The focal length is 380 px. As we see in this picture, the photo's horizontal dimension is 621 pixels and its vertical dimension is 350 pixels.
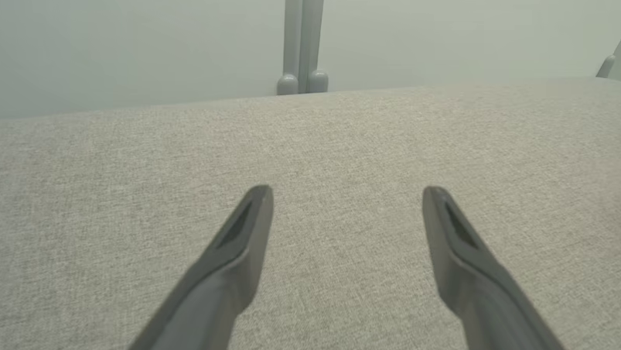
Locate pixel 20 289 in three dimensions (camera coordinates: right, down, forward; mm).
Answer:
(-125, 50, 168)

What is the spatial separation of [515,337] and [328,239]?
5.58 inches

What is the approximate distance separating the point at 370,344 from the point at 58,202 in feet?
0.586

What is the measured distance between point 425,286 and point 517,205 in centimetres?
10.3

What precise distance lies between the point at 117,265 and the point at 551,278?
224 mm

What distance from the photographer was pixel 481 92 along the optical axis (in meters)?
0.389

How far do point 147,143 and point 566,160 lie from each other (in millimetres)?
318

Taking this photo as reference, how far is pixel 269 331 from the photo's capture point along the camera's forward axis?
163mm

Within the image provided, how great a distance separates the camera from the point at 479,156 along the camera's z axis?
0.931 feet

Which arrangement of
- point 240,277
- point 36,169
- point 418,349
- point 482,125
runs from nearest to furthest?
1. point 240,277
2. point 418,349
3. point 36,169
4. point 482,125

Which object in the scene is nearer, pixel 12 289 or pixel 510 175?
pixel 12 289

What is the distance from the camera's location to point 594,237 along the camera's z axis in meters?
0.225

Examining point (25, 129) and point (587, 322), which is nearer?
point (587, 322)

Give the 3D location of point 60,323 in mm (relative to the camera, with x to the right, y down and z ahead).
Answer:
(-102, 61, 158)

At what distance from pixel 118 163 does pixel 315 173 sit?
121mm

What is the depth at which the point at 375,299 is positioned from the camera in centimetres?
17.9

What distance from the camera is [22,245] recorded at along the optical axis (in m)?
0.186

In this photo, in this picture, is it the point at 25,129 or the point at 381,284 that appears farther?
the point at 25,129

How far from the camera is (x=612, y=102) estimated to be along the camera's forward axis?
40.5 centimetres

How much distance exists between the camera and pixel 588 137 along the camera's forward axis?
0.328 meters

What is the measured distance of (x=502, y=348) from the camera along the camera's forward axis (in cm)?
6.5

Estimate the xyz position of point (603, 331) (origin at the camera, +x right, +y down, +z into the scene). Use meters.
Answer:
(0.147, 0.079, 0.174)

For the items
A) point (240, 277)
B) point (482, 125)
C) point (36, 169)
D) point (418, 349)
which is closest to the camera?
point (240, 277)
